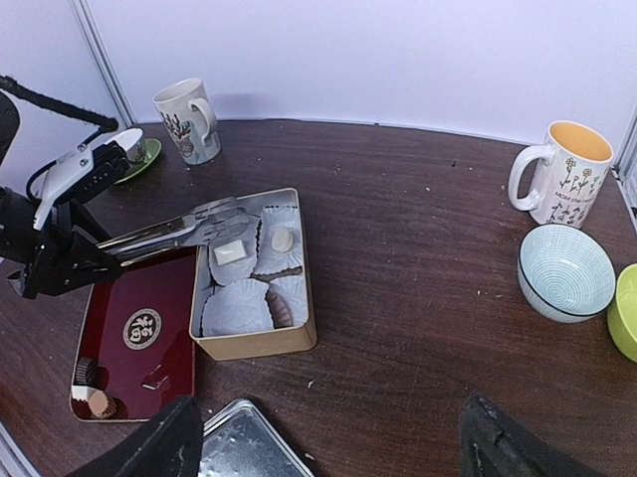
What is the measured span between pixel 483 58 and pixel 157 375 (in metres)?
0.62

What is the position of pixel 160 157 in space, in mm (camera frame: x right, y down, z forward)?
(-333, -161, 624)

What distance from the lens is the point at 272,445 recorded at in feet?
0.83

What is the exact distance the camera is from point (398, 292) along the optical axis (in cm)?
34.6

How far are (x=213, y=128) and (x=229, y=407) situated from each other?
1.365ft

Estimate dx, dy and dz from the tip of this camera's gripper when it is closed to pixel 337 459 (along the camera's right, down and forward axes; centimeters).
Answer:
(1.0, 13.3, 14.9)

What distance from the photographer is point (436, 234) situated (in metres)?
0.39

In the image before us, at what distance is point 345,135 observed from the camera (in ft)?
1.87

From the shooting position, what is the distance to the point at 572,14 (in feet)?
1.08

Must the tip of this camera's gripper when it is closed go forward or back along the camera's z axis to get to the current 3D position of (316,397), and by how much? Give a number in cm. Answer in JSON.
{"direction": "forward", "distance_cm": 19.1}

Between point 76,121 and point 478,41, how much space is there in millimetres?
903

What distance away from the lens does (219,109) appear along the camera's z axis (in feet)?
2.32

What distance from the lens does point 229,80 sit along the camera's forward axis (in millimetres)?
642

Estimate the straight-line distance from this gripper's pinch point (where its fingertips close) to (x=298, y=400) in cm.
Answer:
21.5

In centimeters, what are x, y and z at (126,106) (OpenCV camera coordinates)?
(-55.2, -36.4, 79.1)

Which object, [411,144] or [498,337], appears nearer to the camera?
[498,337]

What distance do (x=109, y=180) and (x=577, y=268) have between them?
0.46 m

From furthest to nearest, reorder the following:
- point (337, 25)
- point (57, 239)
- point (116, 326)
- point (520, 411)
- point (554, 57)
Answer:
1. point (337, 25)
2. point (554, 57)
3. point (116, 326)
4. point (520, 411)
5. point (57, 239)

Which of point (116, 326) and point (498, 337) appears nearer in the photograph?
point (498, 337)

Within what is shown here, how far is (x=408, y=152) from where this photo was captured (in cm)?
51.2

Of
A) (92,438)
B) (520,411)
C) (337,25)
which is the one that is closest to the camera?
(520,411)

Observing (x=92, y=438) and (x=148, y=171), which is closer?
(x=92, y=438)

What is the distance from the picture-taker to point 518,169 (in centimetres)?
32.9

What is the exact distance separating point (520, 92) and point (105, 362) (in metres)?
0.71

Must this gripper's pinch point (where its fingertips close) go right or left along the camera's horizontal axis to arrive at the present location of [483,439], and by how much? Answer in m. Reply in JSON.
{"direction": "right", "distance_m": 0.041}

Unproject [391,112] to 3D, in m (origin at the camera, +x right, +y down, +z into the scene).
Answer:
(0.124, -0.226, 0.581)

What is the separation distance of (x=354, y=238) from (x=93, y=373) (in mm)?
353
